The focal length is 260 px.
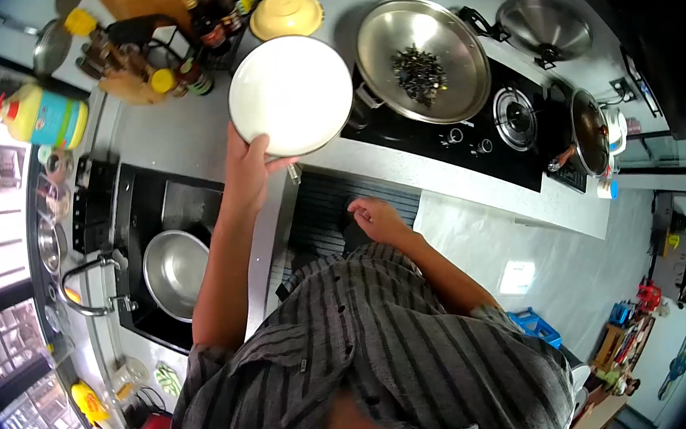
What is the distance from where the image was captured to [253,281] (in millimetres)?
657

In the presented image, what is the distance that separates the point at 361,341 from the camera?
269 millimetres

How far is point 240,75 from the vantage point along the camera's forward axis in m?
0.315

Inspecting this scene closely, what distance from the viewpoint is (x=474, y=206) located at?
1517 millimetres

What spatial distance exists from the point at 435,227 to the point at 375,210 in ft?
3.710

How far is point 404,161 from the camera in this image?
26.37 inches

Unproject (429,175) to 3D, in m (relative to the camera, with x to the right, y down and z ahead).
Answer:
(0.240, -0.107, 0.685)

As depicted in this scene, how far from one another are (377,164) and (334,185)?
80.7 cm

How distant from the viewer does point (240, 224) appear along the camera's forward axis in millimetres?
325

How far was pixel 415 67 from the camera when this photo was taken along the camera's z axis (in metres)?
0.574

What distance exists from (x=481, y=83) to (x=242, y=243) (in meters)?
0.646

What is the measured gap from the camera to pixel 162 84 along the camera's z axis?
19.36 inches

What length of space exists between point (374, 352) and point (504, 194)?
2.388ft

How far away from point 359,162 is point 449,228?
1100 millimetres

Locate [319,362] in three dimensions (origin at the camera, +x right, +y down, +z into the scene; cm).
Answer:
(-2.6, 16.6, 25.8)

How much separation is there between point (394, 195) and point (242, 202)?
124.4cm

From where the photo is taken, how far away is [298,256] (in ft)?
4.609

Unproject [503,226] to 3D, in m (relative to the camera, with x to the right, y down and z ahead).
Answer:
(1.128, 0.093, 1.577)
